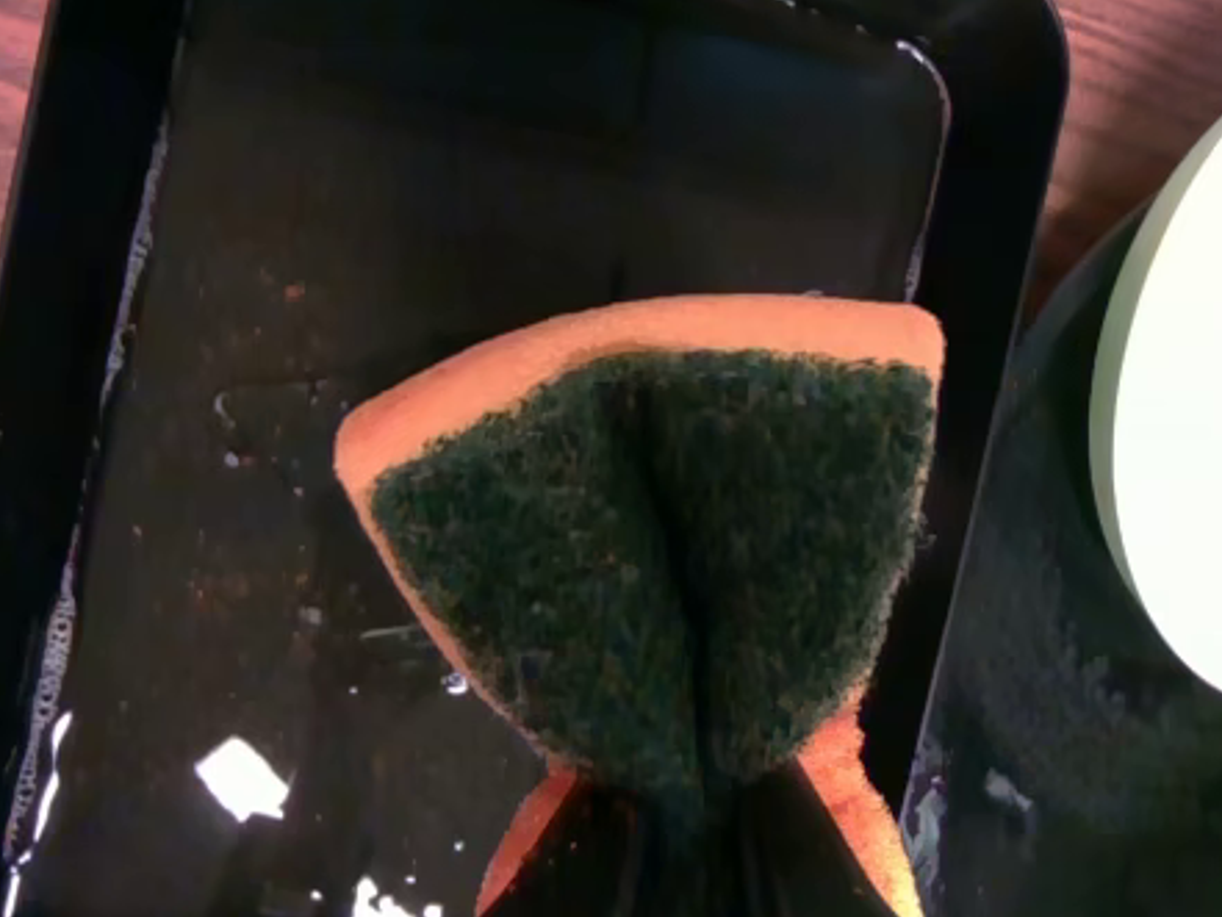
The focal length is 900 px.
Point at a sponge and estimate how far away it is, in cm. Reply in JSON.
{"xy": [635, 483], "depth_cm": 7.8}
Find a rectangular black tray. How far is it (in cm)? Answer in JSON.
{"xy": [383, 153], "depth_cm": 19.2}
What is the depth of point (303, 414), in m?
0.193
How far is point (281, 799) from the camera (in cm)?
19.8
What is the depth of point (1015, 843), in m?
0.252
